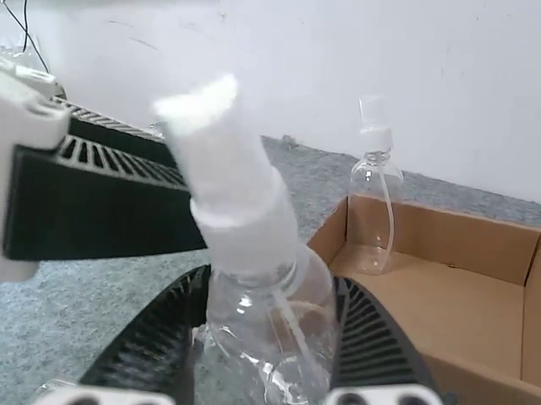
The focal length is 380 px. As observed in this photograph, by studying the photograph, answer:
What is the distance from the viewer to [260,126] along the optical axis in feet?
2.04

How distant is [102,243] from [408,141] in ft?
1.42

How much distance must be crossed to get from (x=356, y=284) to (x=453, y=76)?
1.197 ft

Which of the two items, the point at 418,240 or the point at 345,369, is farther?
the point at 418,240

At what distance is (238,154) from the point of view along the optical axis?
8.5 centimetres

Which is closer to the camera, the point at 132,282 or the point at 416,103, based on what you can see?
the point at 132,282

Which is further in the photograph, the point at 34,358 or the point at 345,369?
the point at 34,358

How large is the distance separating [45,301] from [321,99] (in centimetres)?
39.7

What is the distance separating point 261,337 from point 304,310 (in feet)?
0.05

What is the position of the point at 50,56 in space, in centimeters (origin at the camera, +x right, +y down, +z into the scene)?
(-64.1, -41.3, 106.9)

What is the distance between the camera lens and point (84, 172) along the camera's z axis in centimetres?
8.3

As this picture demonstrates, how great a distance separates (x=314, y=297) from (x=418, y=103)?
38.6 centimetres

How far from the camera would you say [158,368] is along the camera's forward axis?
0.08m

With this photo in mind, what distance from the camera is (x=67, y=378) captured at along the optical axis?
24.7 centimetres

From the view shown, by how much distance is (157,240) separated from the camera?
0.10m

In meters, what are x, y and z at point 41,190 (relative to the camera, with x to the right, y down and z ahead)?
(-0.049, -0.003, 0.080)

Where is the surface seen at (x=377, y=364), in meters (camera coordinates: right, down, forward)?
(0.022, 0.036, 0.085)

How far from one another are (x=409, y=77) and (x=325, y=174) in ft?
0.49

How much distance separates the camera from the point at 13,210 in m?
0.08

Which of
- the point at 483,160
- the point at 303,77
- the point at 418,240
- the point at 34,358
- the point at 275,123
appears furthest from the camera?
the point at 275,123

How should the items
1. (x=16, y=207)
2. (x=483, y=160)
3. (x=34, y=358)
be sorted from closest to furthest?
1. (x=16, y=207)
2. (x=34, y=358)
3. (x=483, y=160)

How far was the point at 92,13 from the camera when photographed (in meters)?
0.83

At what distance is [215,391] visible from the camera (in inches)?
9.23
